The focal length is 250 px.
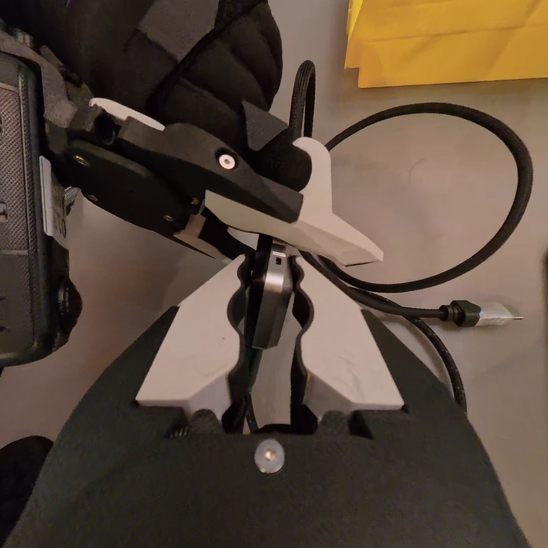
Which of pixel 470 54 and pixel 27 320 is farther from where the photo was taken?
pixel 470 54

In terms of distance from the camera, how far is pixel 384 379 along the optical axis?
0.224ft

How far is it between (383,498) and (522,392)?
228 millimetres

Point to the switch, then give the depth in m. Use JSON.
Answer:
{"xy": [270, 301], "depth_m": 0.111}

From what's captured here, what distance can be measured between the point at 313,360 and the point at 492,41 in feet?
1.19

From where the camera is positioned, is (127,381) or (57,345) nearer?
(127,381)

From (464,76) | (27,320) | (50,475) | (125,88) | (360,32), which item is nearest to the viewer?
(50,475)

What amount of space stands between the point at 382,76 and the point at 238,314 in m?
0.34

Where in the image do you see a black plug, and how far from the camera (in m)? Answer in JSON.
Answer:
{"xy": [467, 314], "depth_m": 0.194}

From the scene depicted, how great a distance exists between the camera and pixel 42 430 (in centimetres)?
22.8

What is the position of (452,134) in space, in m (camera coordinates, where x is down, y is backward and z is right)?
(-0.146, -0.276, 0.189)

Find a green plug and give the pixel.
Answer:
[254, 366]

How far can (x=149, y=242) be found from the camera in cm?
28.5

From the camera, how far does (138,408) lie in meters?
0.06

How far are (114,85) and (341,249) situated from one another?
0.12 metres

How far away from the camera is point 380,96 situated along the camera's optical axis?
309 millimetres

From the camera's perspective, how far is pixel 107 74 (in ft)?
0.36

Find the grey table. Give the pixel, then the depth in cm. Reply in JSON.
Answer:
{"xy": [423, 178], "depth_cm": 26.4}

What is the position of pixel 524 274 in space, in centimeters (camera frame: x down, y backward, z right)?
(0.2, -21.8, 21.2)

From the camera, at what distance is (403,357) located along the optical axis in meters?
0.08

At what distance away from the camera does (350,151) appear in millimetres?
288
